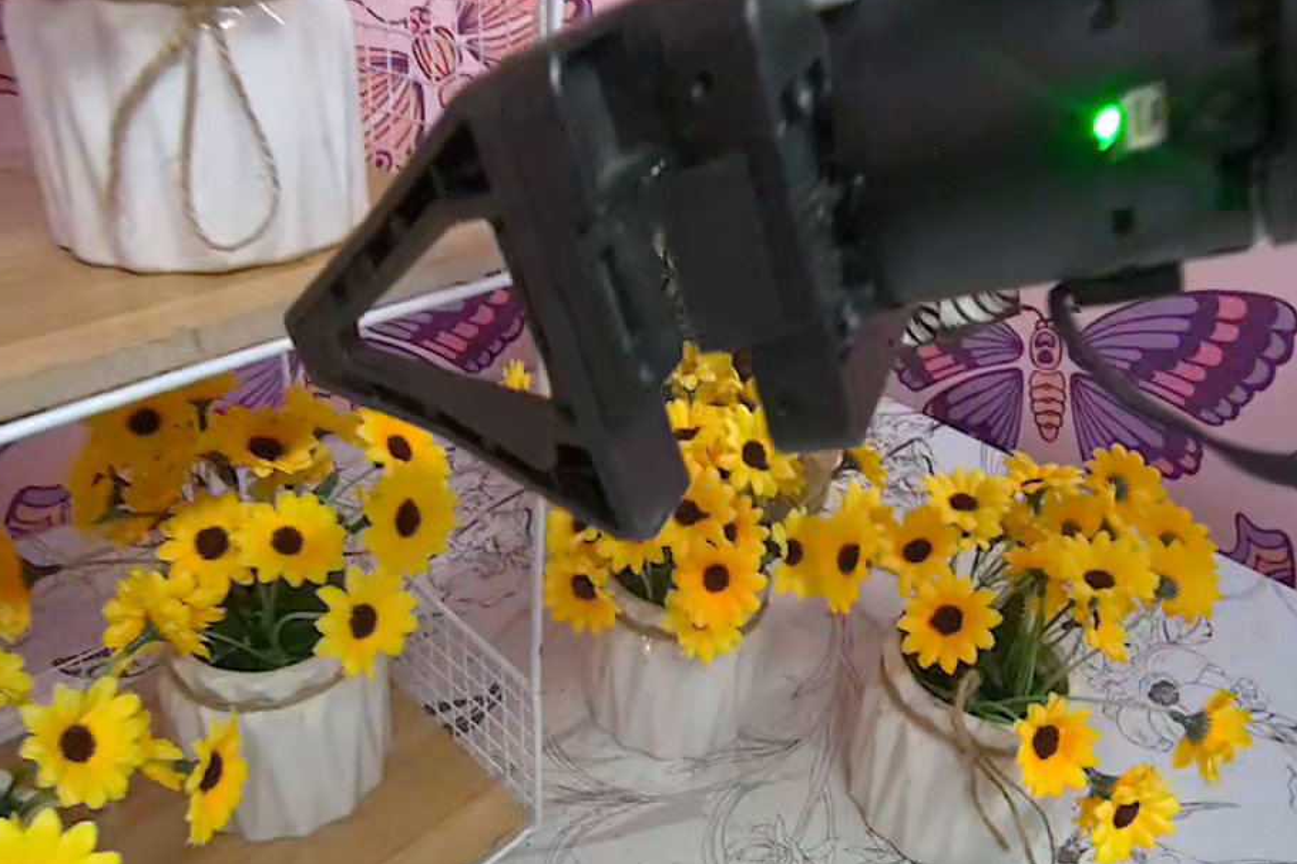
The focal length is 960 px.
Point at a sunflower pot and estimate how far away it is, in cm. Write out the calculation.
Location: (175, 41)
Edges: (23, 114), (354, 79)
Size in the image = √((354 − 23)² + (114 − 79)²) = 333 px
Physical size ≈ 8.3 cm
Depth = focal length × physical size ÷ size in the image = 960 × 8.3 ÷ 333 = 23.9 cm
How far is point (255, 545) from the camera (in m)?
0.345
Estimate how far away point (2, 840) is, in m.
0.235
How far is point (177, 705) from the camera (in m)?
0.378
